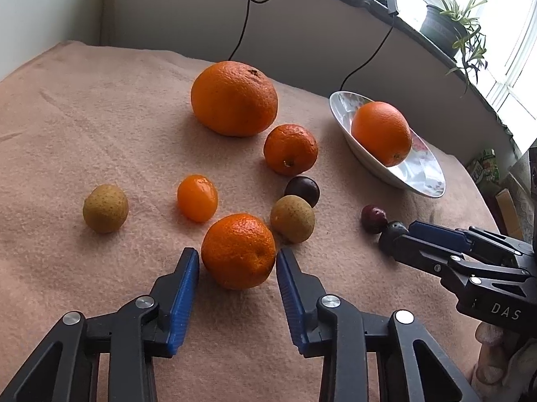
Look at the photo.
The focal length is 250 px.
Q1. If the image is rotated 180 degrees, which side of the kumquat does the dark plum end up on: right or left?
A1. left

Q2. If a laser pointer's dot moved from the dark plum to the kumquat on a screen displaying this picture, would it travel right or left?
A2. left

